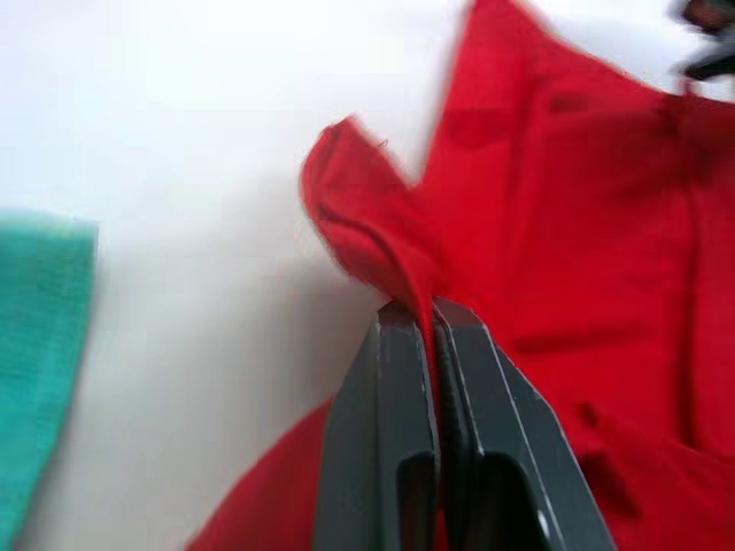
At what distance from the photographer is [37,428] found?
11.4cm

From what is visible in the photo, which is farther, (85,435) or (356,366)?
(85,435)

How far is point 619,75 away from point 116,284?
30.9 cm

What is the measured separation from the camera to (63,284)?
0.135 metres

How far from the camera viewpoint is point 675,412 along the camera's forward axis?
0.150 m

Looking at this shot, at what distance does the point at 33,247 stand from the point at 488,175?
174 millimetres

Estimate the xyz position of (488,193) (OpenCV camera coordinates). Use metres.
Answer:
(0.052, -0.035, 0.196)

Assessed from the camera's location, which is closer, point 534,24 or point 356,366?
point 356,366

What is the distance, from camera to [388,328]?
0.075 m

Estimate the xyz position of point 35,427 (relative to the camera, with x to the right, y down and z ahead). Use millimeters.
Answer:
(-85, 39, 114)

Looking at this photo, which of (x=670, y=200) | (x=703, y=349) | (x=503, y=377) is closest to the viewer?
(x=503, y=377)

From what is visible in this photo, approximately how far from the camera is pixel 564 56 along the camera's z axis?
10.74 inches

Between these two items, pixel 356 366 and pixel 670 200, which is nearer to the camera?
pixel 356 366

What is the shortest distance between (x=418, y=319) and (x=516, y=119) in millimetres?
191

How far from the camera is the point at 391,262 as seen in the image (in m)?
0.090

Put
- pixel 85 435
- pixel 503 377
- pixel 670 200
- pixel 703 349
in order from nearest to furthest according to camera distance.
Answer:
pixel 503 377, pixel 85 435, pixel 703 349, pixel 670 200

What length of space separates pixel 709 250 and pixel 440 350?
20.2 centimetres

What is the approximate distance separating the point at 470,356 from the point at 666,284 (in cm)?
17.0

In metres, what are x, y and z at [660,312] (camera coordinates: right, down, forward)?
(0.119, 0.016, 0.181)

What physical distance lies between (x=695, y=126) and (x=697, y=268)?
0.109 m

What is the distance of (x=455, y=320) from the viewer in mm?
75

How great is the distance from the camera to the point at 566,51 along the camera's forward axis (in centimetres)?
27.7

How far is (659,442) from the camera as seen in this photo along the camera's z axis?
0.455 feet
